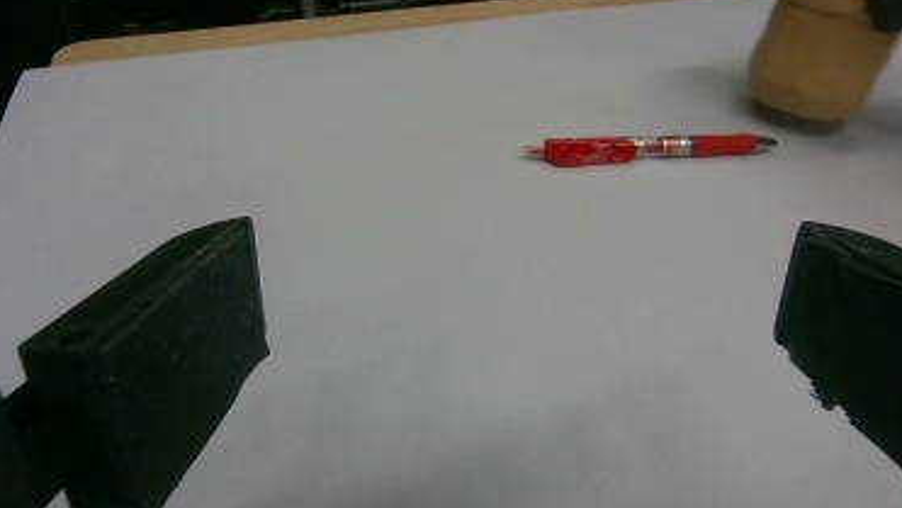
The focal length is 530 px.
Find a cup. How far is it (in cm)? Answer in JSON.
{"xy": [822, 54], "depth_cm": 29.2}
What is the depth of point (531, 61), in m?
0.387
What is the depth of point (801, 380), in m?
0.191
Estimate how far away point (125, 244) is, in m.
0.226
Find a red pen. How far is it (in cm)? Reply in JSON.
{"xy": [611, 149], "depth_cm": 28.7}
